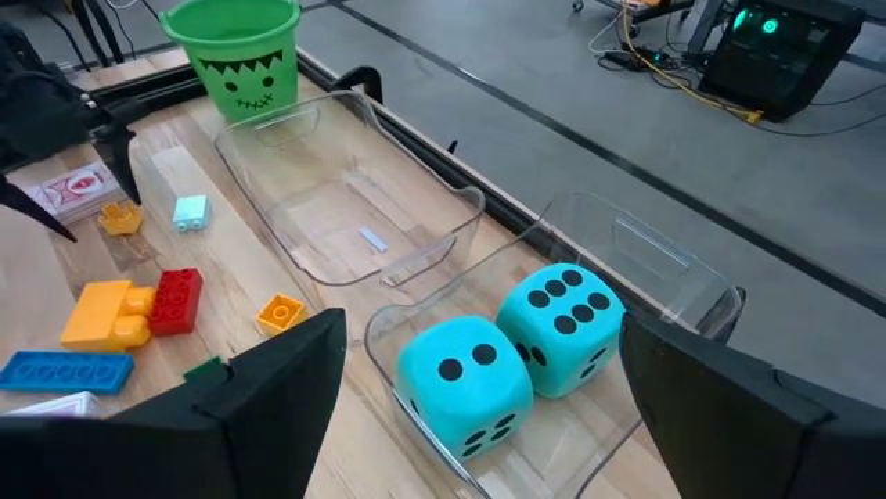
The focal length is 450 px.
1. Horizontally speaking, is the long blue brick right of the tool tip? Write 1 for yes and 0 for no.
0
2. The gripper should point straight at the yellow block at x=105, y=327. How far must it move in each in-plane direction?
Left: 30.3 centimetres / down: 14.1 centimetres
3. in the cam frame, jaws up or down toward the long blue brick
Down
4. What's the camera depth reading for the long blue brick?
37.3 centimetres
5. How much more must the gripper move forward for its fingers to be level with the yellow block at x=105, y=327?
24.0 centimetres
